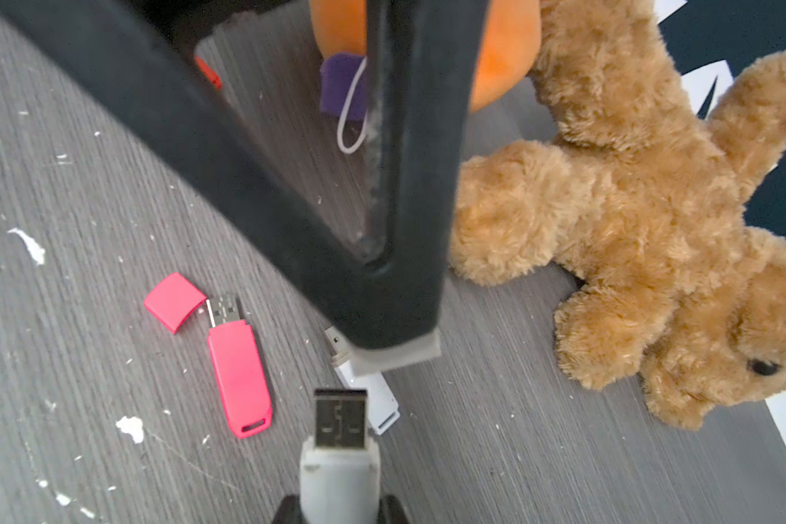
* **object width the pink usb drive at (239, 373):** 1.8 centimeters
